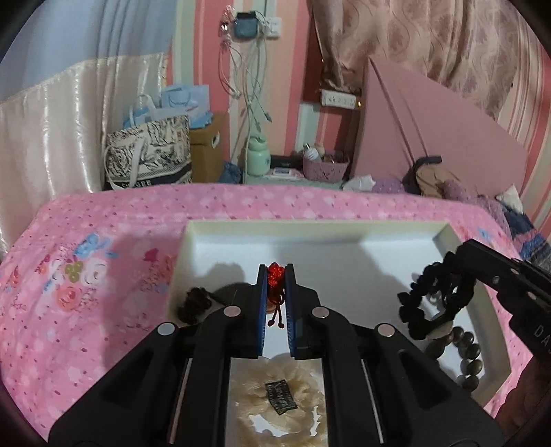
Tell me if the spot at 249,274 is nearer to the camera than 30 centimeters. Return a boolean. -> True
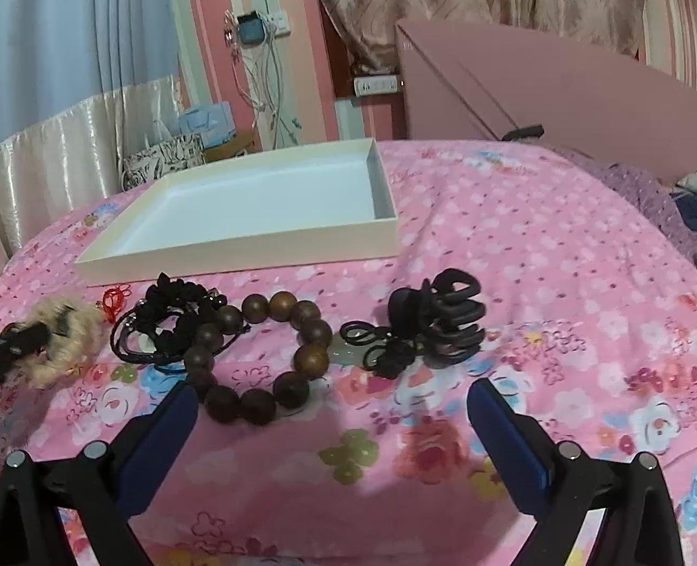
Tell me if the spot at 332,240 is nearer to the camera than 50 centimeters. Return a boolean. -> True
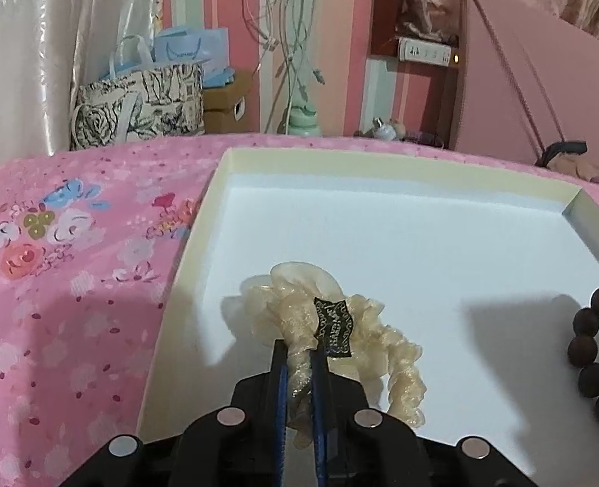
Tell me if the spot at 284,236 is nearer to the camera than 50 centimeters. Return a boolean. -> True
